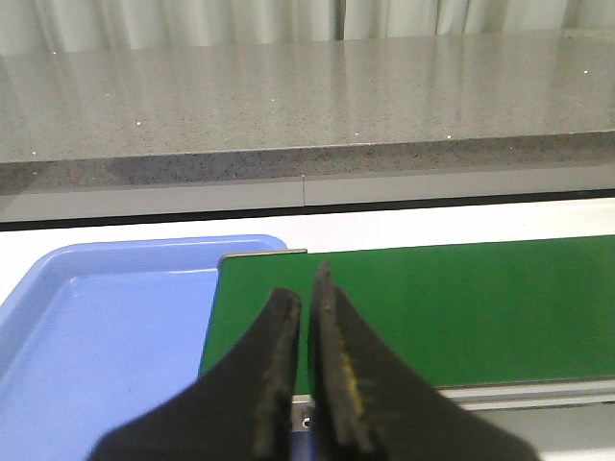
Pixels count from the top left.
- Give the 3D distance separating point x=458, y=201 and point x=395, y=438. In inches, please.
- 23.0in
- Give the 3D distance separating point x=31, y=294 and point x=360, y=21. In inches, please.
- 35.4in
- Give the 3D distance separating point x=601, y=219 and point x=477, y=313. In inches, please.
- 12.8in
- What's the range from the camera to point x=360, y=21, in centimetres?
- 108.8cm
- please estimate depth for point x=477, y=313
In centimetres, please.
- 34.9cm
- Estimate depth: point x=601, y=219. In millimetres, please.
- 572mm
